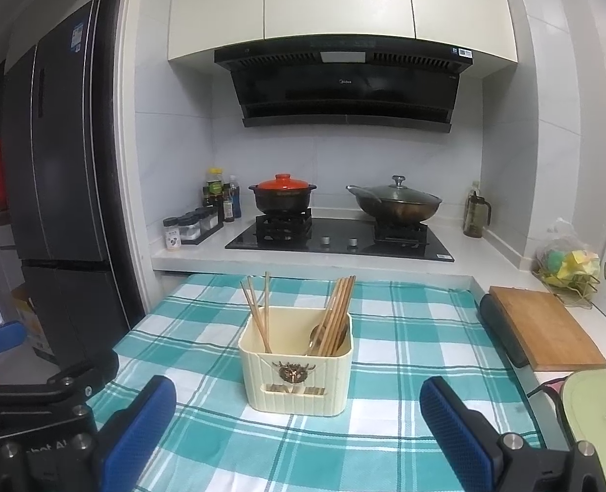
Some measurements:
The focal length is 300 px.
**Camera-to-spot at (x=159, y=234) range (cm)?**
98.7 cm.

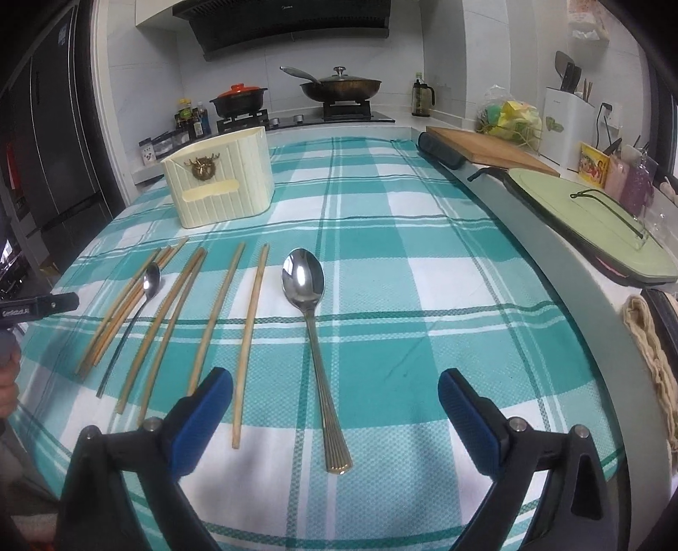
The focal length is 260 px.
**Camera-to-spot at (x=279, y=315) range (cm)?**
22.8 cm.

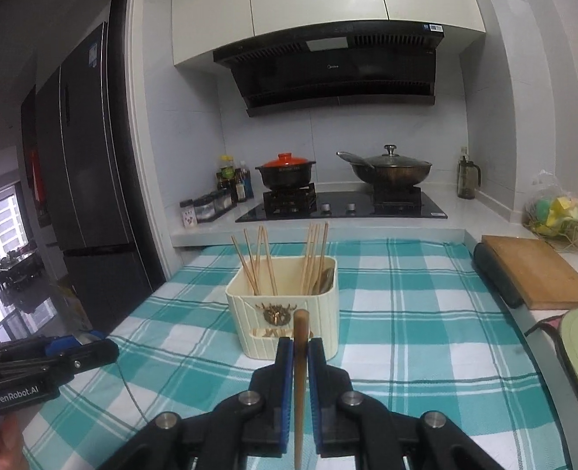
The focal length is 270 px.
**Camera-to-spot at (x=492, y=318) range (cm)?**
38.9 cm.

